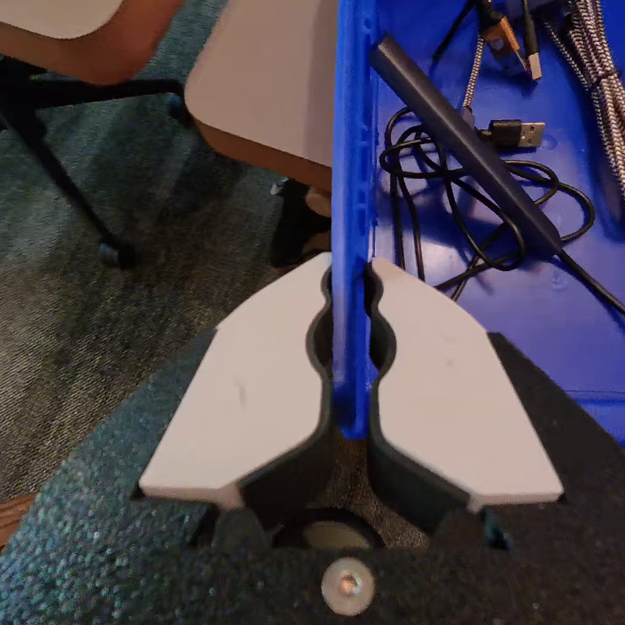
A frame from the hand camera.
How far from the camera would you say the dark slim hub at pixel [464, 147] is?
16.6 cm
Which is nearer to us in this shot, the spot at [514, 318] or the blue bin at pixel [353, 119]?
the blue bin at pixel [353, 119]
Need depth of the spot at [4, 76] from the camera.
79.4 cm
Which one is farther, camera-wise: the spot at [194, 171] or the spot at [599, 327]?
the spot at [194, 171]
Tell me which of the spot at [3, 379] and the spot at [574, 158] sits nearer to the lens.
the spot at [574, 158]
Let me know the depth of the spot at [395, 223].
20.6 cm
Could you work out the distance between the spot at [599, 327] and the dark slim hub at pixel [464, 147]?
10.8 cm
